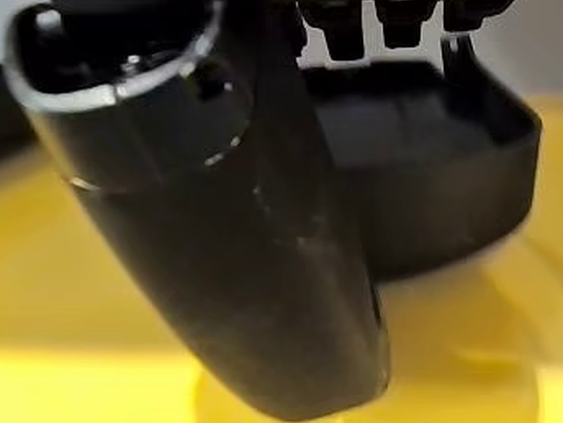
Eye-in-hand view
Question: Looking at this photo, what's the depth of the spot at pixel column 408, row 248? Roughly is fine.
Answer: 13 centimeters

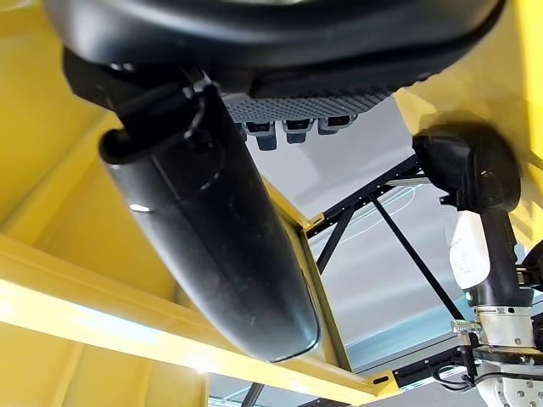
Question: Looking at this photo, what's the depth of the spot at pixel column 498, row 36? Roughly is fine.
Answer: 13 centimeters

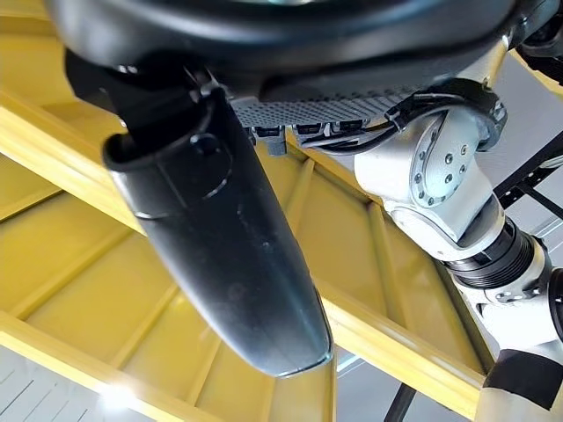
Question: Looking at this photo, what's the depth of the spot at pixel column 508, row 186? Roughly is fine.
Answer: 67 centimeters

